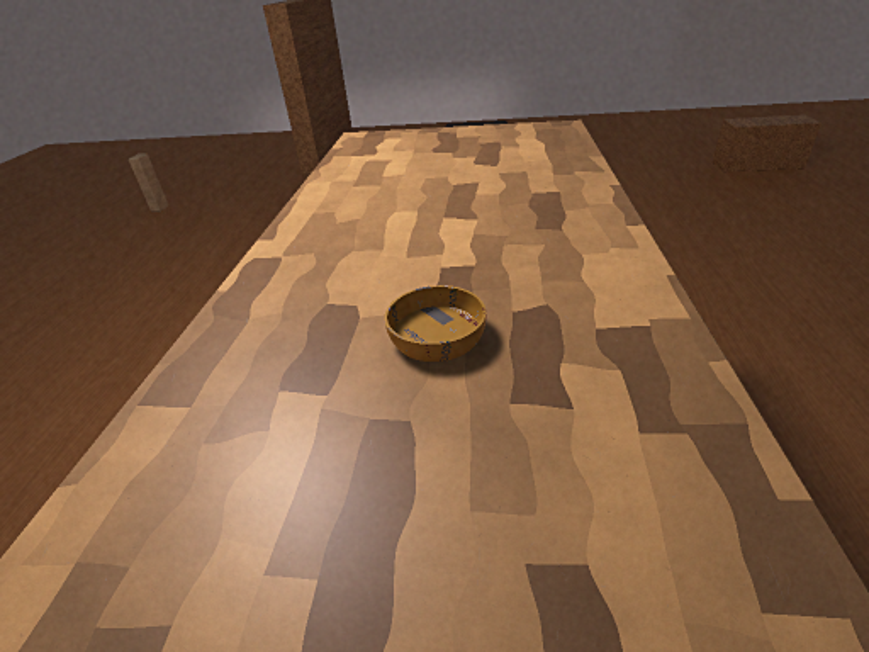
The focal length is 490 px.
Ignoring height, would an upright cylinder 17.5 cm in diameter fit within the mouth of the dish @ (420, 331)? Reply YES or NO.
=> NO
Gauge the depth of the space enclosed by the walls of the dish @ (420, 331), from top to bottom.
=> approx. 2.1 cm
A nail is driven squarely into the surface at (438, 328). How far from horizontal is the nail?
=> approx. 90 deg
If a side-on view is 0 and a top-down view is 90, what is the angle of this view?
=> approx. 36 deg
